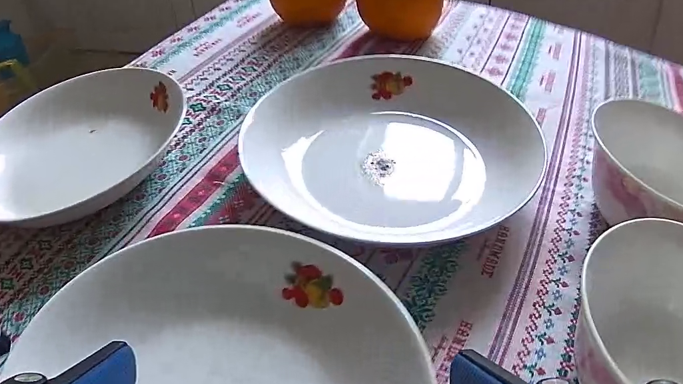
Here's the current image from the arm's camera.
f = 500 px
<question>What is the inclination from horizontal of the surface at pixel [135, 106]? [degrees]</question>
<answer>42 degrees</answer>
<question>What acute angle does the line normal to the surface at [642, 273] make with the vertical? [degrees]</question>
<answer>58 degrees</answer>
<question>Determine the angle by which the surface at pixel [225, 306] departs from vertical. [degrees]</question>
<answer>52 degrees</answer>
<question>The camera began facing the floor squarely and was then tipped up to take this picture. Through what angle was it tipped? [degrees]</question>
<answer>48 degrees</answer>
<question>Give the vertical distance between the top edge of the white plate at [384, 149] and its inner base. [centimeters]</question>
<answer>3.0 centimetres</answer>
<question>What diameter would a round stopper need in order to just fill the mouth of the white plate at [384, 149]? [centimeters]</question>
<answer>17.2 centimetres</answer>
